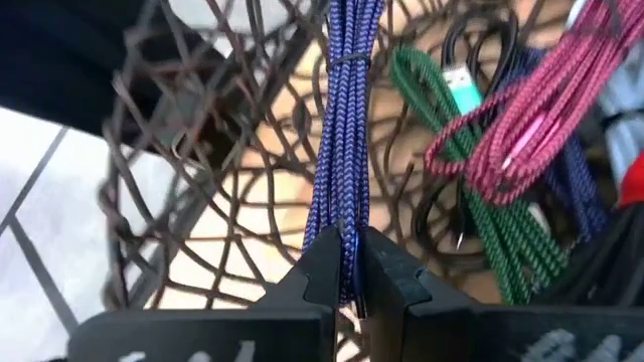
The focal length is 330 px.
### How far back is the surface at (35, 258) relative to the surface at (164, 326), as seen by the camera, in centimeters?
With the surface at (164, 326) set to zero depth, the surface at (35, 258) sits at 163.4cm.

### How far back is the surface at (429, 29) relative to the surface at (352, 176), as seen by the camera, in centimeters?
With the surface at (352, 176) set to zero depth, the surface at (429, 29) sits at 9.2cm.

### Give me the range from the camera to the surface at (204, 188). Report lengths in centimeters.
The distance between the lens and the surface at (204, 188) is 23.6cm.

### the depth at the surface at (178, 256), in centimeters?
From the lens, the surface at (178, 256) is about 23.4cm away.

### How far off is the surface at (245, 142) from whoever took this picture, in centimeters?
The image puts the surface at (245, 142) at a depth of 22.9cm.

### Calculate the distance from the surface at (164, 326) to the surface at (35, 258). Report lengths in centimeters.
In the real scene, the surface at (164, 326) and the surface at (35, 258) are separated by 221.5cm, point to point.

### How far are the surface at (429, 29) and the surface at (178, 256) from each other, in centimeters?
The surface at (429, 29) and the surface at (178, 256) are 22.6cm apart.

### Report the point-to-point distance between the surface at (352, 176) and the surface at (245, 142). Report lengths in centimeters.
A straight line from the surface at (352, 176) to the surface at (245, 142) would be 14.2cm long.

